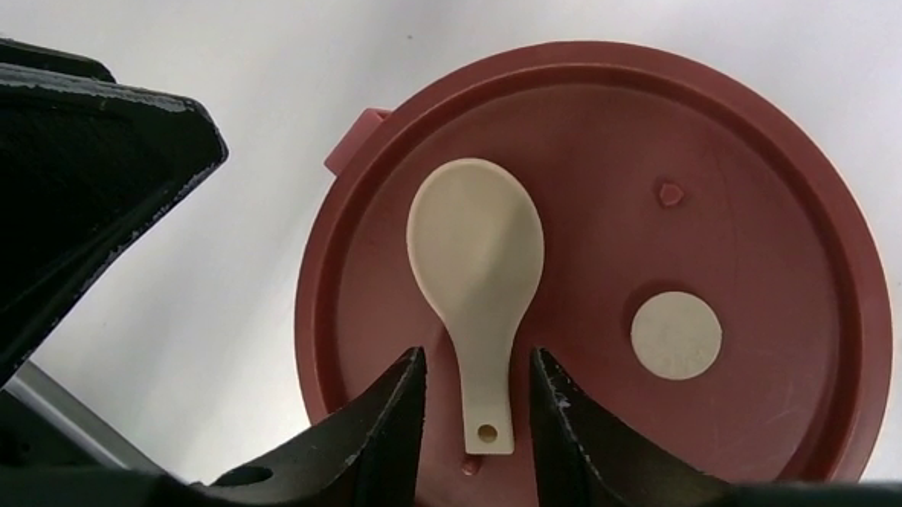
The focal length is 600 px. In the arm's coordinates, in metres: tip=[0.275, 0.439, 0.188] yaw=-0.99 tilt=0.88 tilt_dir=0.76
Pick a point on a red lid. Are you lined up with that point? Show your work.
Red lid: pixel (669, 179)
Where the gripper would land, going straight down: (476, 351)
Gap right in the picture ≈ 0.047 m
Gap up in the picture ≈ 0.044 m
Picture right, in the arm's axes = (cos(yaw), sin(yaw)) = (cos(-0.99), sin(-0.99)) = (0.549, -0.836)
Picture up, in the arm's axes = (-sin(yaw), cos(yaw)) = (0.836, 0.549)
Move = gap right × picture right + gap up × picture up = 0.047 × (0.549, -0.836) + 0.044 × (0.836, 0.549) = (0.063, -0.015) m
Target = tip + move = (0.275, 0.439) + (0.063, -0.015) = (0.338, 0.424) m
Distance to move = √(0.063² + (-0.015)²) = 0.065 m
Lined up (within 0.02 m)? 0.065 ≥ 0.02, so no
